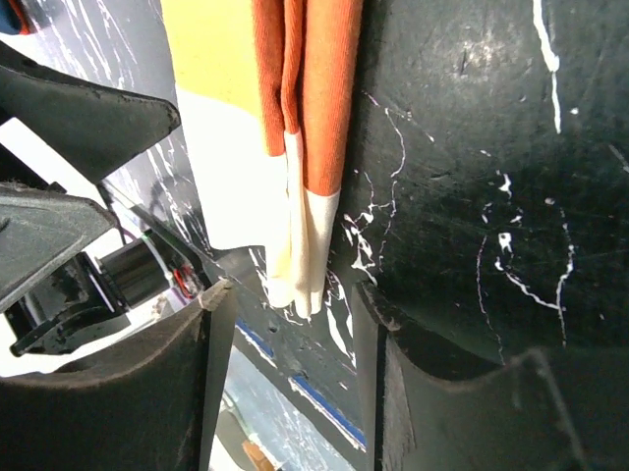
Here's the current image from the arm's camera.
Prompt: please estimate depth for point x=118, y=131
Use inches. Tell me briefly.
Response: Point x=118, y=131 sits 8.6 in from the camera.

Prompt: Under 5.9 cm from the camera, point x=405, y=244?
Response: No

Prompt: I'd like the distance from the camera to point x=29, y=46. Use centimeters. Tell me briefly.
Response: The z-distance from the camera to point x=29, y=46 is 51.1 cm.

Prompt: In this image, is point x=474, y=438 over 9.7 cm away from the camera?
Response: No

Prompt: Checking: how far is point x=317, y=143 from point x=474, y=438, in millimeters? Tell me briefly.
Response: distance from point x=317, y=143 to point x=474, y=438 is roughly 77 mm

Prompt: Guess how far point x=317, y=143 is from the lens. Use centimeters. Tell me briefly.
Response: Looking through the camera, point x=317, y=143 is about 10.8 cm away.

